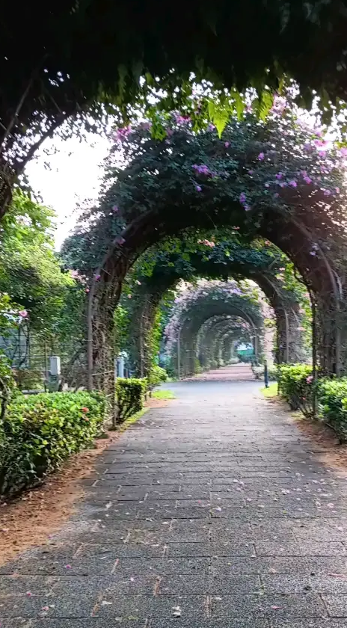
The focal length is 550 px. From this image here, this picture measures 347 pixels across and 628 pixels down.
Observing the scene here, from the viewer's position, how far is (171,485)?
5.09m

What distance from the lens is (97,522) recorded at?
13.2ft

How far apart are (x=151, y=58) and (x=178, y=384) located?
19.0m

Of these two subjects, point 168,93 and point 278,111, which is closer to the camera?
point 168,93

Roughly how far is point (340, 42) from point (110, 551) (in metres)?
3.23

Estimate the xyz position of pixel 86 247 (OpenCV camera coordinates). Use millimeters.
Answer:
(-1254, -946, 7925)

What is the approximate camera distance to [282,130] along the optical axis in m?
7.72

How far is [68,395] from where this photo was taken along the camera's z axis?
6.47 m

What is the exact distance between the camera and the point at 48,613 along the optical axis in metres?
2.56

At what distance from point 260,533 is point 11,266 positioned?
771 centimetres

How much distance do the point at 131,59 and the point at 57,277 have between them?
7932 millimetres

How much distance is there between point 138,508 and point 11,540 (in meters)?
1.11

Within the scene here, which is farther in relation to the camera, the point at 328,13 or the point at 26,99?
the point at 26,99

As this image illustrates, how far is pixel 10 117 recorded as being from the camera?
360 cm

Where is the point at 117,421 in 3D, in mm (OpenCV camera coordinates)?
(-945, 1821, 9170)

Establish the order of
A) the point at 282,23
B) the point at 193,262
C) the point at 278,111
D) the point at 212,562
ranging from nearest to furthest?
the point at 282,23 < the point at 212,562 < the point at 278,111 < the point at 193,262

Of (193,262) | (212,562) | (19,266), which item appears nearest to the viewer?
(212,562)

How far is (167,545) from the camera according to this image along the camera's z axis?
3.49 meters

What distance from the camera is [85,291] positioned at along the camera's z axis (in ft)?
26.1

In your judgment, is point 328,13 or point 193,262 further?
point 193,262

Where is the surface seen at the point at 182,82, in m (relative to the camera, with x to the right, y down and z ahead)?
(0.05, -1.36, 3.31)

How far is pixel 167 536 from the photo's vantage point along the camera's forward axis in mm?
3664

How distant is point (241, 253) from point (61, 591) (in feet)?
38.2
